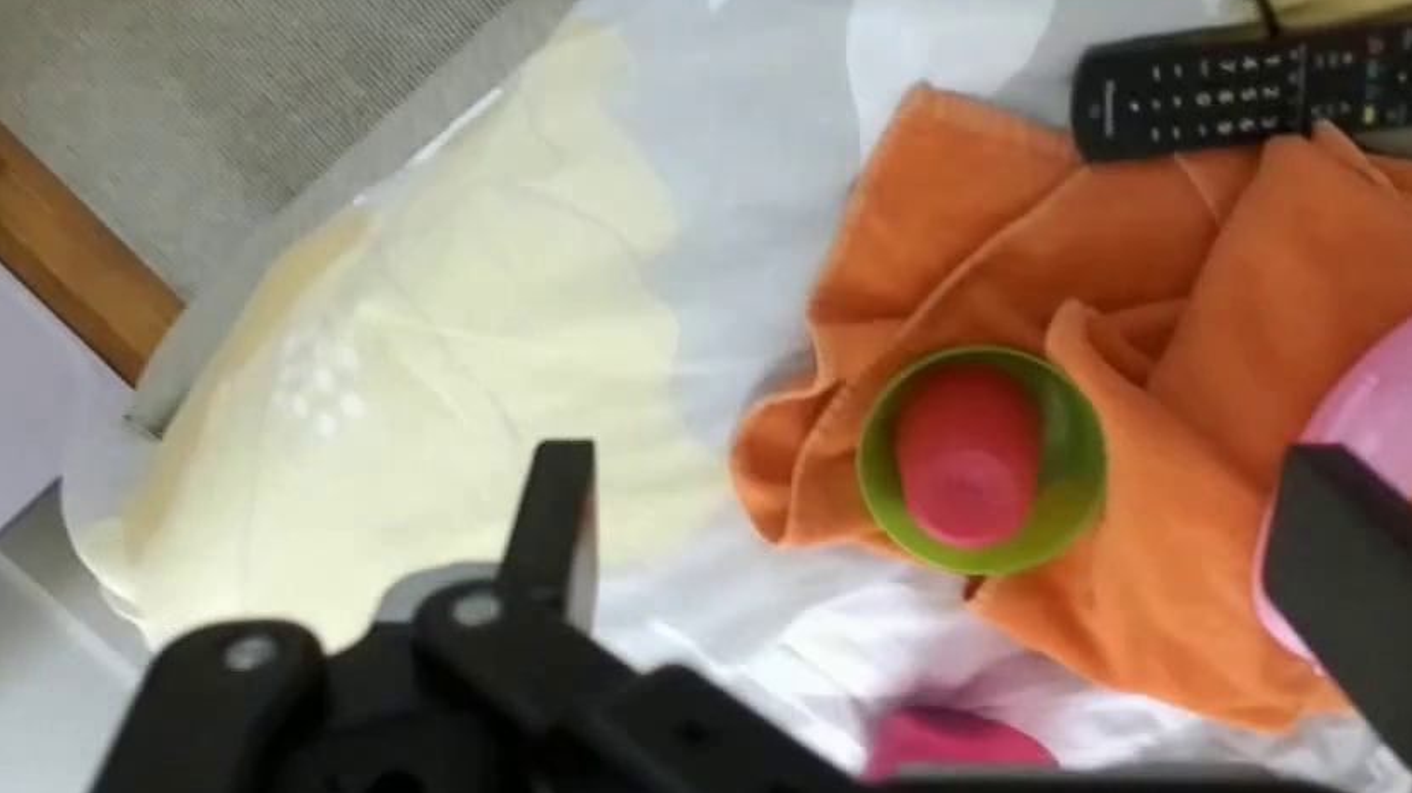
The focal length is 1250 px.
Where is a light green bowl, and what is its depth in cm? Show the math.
Position in the image: (1074, 464)
Edge pixels: (981, 346), (981, 578)
Size in pixels = 578 - 346 = 232 px
True size: about 11.7 cm
Depth = focal length * true size / size in pixels = 1250 * 11.7 / 232 = 63.0 cm
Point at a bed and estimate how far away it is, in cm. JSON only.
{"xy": [511, 334], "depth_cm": 64.8}
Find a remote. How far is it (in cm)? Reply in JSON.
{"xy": [1298, 84], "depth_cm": 58.9}
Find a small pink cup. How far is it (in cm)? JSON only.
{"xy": [968, 452], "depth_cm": 57.6}
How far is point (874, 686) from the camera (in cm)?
71.8
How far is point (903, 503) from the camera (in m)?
0.639
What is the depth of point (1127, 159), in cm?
60.8
